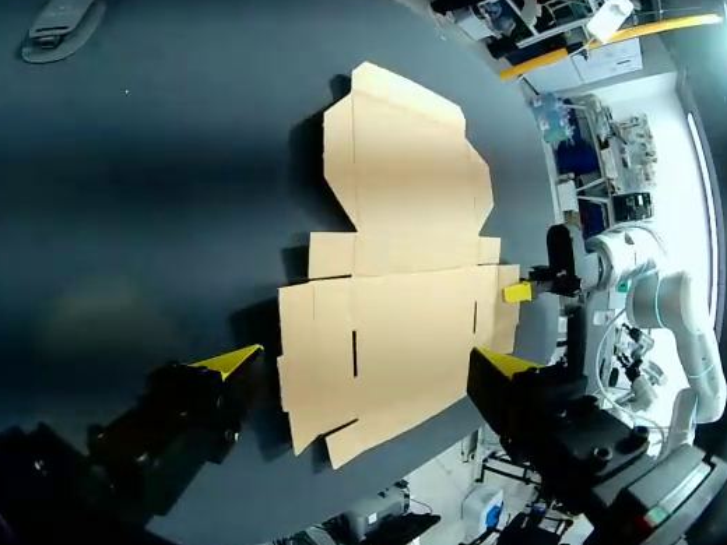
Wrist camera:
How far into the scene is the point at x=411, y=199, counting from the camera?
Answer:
Roughly 30.4cm.
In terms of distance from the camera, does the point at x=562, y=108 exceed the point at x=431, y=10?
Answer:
Yes.
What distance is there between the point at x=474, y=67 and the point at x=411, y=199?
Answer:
Roughly 38.2cm.
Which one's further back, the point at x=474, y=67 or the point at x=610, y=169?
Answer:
The point at x=610, y=169.
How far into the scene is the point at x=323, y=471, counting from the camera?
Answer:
Roughly 23.4cm.
